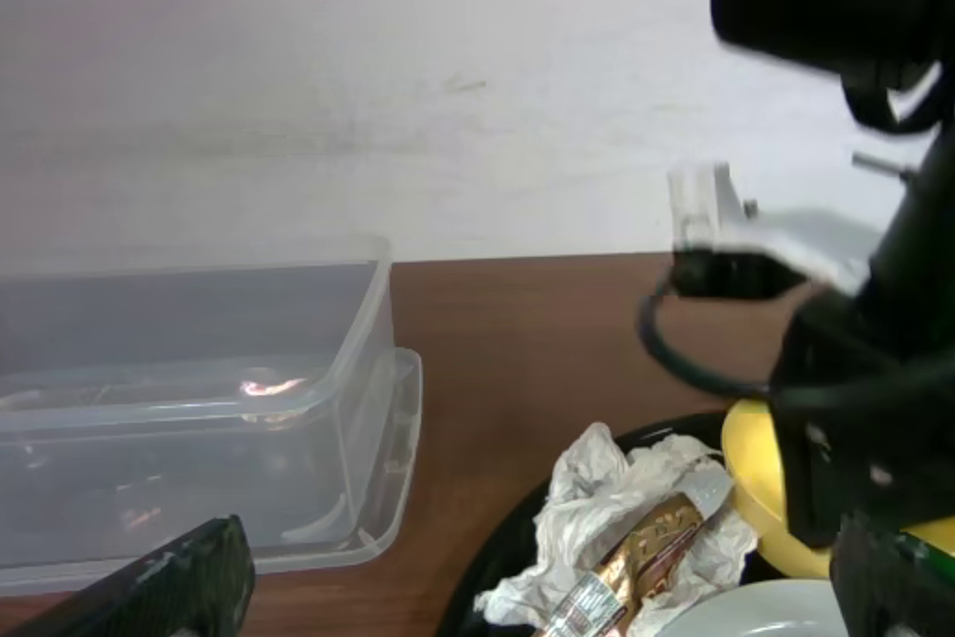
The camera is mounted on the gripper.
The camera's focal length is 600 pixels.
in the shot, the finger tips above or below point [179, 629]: above
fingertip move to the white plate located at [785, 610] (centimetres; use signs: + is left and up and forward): -10.1, -14.0, 10.2
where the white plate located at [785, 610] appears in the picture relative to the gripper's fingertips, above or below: below
